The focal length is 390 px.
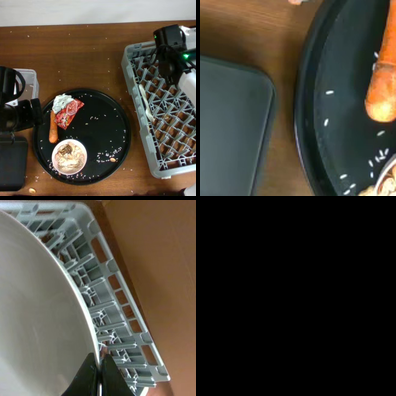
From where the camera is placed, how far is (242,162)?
37.0 cm

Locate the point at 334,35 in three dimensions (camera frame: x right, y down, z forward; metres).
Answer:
(0.033, -0.055, 0.345)

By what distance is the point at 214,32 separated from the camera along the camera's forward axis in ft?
1.17

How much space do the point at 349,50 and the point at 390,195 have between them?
0.429 ft

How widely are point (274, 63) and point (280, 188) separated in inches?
4.55

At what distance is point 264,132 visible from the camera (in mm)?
364

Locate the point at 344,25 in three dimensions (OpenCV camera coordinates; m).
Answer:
(0.041, -0.063, 0.342)

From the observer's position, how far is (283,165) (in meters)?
0.37

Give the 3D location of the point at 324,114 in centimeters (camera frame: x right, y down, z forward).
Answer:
(2.4, 1.5, 35.6)

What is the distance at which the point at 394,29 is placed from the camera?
319 mm

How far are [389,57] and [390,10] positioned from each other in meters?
0.04

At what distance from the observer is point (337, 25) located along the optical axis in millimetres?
343

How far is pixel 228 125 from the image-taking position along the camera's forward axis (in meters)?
0.37

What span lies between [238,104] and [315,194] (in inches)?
4.15

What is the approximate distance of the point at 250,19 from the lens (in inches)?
13.84

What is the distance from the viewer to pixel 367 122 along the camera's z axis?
0.35 metres

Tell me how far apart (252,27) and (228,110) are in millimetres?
77

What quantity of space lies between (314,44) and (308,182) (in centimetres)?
12.8
